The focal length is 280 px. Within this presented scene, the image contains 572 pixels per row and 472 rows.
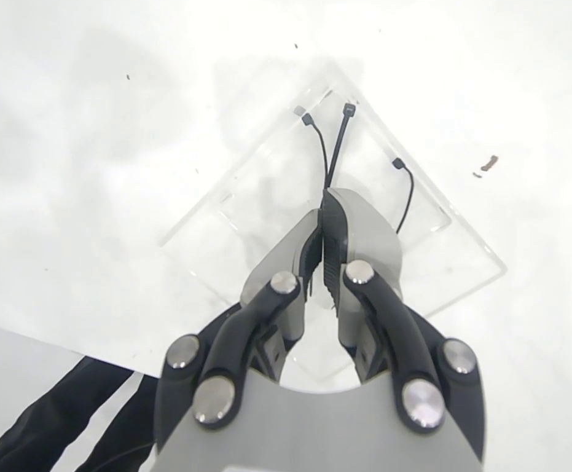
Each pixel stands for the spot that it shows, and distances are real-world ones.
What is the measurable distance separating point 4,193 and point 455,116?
23.5 centimetres

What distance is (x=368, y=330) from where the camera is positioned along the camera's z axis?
7.9cm

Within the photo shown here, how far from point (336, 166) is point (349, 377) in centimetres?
13.7

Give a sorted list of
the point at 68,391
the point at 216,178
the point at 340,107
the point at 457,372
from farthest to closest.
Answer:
1. the point at 68,391
2. the point at 216,178
3. the point at 340,107
4. the point at 457,372

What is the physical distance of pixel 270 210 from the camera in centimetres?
14.2

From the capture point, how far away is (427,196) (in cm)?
12.1

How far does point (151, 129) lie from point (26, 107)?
6.1 centimetres

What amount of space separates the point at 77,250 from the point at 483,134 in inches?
8.77

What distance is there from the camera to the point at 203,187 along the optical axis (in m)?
0.144

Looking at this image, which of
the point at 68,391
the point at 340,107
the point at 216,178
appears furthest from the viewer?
the point at 68,391

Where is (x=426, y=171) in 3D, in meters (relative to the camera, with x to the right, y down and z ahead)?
(0.066, -0.030, 0.116)

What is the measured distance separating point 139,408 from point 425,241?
0.980m

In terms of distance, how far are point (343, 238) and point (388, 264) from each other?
0.017m

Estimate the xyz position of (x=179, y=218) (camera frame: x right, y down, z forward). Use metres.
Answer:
(-0.055, -0.011, 0.155)

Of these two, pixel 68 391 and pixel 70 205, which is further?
pixel 68 391

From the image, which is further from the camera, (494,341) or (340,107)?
(494,341)

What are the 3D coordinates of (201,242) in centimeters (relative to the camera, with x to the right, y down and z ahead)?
(-4.5, 0.2, 15.8)

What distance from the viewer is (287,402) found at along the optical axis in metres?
0.065

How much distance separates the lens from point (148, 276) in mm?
177

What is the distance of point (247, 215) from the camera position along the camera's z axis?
14.5 centimetres

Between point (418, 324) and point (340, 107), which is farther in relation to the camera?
point (340, 107)

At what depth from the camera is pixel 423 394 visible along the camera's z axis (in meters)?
0.059

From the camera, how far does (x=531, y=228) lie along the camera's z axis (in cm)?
11.7
